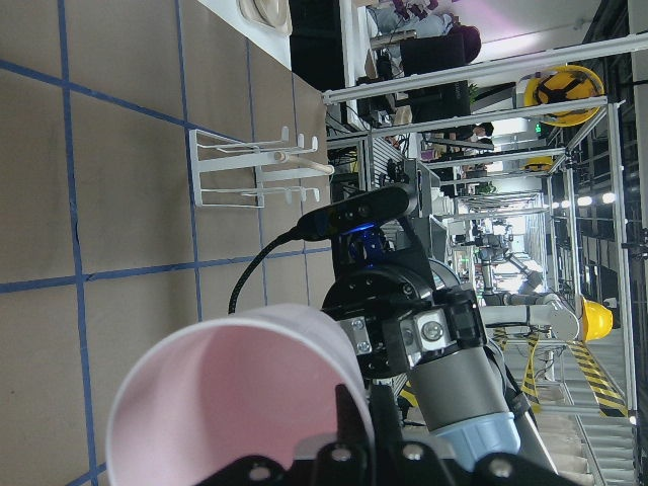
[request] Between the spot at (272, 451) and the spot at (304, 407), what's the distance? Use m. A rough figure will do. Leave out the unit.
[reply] 0.02
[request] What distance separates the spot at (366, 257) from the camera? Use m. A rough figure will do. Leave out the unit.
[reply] 0.33
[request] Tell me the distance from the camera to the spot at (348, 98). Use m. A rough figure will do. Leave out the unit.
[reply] 1.40
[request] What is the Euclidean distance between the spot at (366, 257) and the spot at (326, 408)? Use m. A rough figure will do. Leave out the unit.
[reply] 0.14
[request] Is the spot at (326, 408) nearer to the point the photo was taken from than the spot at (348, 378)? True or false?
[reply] false
